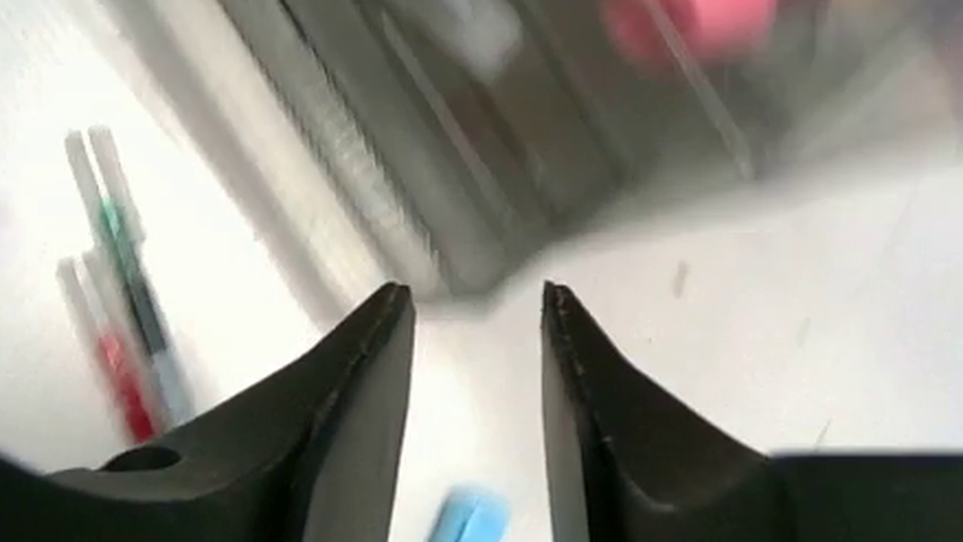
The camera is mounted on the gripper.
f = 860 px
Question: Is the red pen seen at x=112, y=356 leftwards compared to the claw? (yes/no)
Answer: Yes.

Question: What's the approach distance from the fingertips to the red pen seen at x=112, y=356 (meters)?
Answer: 0.062

